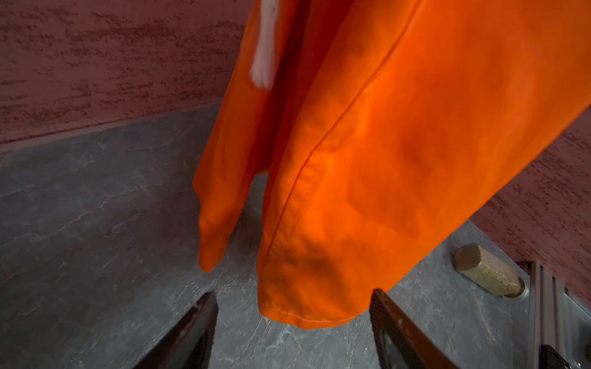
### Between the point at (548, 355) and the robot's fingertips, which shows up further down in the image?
The point at (548, 355).

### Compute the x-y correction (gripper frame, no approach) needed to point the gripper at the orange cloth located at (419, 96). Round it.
Right by 2 in, then up by 3 in.

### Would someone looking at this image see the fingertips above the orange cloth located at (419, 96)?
No.

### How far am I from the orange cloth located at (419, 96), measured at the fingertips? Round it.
4 in.

